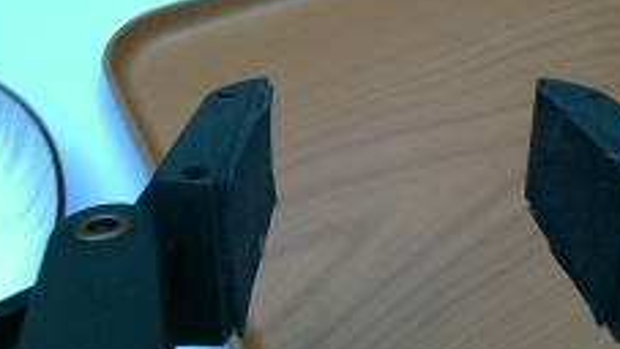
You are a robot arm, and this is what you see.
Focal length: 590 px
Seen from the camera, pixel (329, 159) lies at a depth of 0.223 m.
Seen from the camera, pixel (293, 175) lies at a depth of 0.219 m.
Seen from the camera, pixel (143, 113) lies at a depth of 0.238 m.
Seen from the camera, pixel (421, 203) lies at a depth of 0.210 m.
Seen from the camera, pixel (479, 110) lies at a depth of 0.240 m.
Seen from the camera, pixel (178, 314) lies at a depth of 0.084 m.
